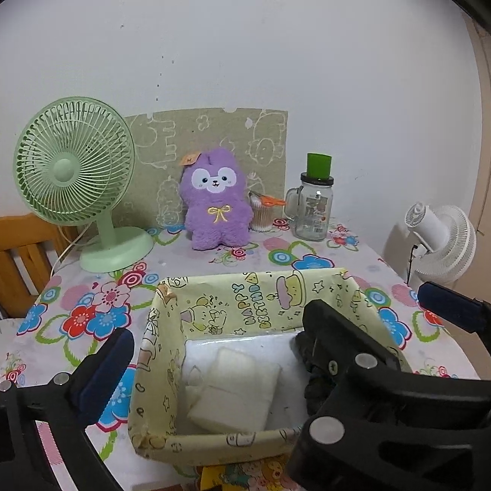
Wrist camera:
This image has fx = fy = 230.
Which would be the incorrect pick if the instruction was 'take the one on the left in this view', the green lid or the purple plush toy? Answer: the green lid
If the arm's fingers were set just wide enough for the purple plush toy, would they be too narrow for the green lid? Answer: no
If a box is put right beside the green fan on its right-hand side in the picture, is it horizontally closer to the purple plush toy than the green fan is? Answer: yes
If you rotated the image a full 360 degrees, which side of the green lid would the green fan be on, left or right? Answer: left
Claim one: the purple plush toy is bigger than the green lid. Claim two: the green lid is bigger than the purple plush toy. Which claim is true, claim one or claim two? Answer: claim one
